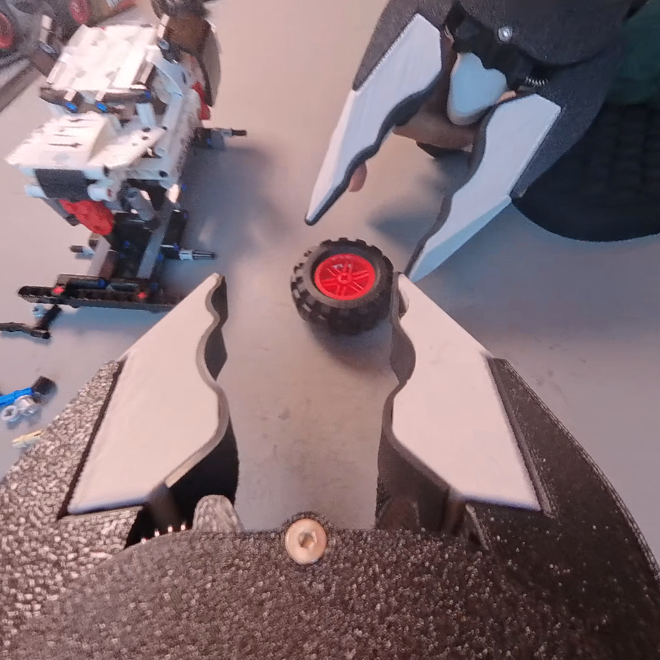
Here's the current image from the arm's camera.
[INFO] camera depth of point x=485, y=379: 8.9cm
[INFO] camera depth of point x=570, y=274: 21.1cm
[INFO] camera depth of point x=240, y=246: 22.7cm
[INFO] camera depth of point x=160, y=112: 19.3cm
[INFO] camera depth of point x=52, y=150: 15.7cm
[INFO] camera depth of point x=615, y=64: 14.9cm
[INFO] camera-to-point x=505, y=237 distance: 22.6cm
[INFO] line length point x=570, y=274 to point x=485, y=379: 16.5cm
